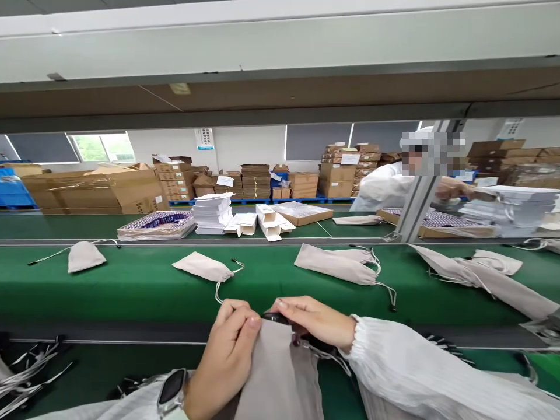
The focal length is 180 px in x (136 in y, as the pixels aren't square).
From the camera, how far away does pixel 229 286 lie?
1.336 feet

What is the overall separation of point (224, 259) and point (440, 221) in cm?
81.5

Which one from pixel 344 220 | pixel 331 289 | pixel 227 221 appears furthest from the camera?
pixel 344 220

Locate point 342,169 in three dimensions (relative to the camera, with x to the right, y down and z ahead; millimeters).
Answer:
(1073, -937, 3410)

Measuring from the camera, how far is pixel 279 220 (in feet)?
2.289

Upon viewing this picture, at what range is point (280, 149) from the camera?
426.3 cm

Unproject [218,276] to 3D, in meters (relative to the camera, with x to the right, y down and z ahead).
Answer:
(-0.141, 0.202, 0.397)

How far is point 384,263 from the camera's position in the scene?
58.1cm

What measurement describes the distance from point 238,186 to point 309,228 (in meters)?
2.797

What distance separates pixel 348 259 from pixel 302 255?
10.9 centimetres

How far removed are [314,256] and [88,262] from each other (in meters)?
0.640

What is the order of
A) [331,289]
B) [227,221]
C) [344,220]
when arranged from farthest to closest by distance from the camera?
[344,220] → [227,221] → [331,289]

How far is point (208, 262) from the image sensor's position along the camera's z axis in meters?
0.427

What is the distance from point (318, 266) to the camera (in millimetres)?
466

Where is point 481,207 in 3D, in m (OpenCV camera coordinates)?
(0.735, -0.012, 0.788)

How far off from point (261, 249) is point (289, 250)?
8.8cm

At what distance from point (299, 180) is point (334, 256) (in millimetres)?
2962

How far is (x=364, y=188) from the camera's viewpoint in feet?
2.772

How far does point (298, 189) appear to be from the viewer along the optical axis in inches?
132.64

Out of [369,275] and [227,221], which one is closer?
[369,275]

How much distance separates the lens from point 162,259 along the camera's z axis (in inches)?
19.14

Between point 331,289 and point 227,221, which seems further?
point 227,221
